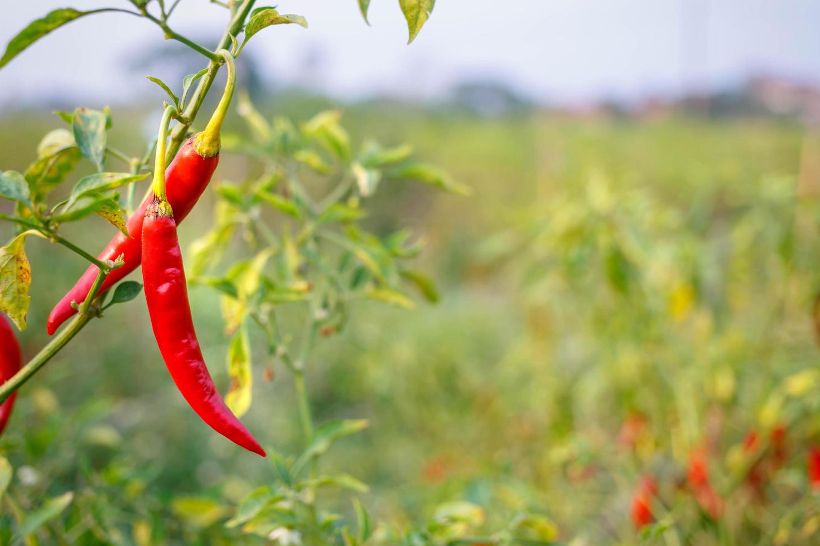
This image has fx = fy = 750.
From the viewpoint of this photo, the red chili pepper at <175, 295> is 0.28 m away.
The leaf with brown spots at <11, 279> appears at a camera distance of 0.28 m.
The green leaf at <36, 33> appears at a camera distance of 0.29 m.
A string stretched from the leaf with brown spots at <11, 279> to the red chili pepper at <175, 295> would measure 0.06 m.
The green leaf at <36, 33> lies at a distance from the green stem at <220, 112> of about 0.09 m.
